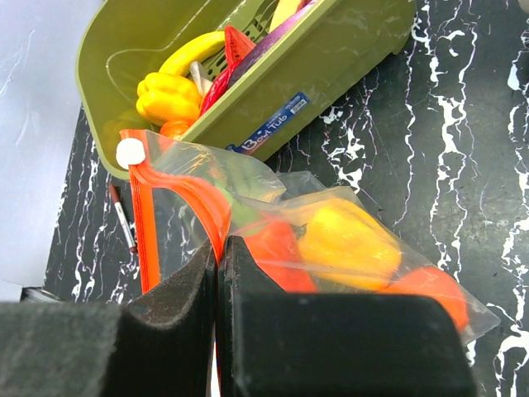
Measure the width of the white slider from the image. roughly 0.016 m
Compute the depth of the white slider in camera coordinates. roughly 0.201 m
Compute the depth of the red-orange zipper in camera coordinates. roughly 0.204 m
